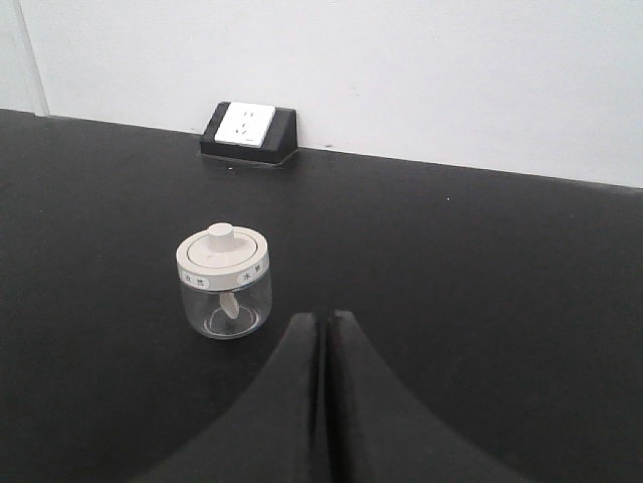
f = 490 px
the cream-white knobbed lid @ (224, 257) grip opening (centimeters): 8
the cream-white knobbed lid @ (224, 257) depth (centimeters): 42
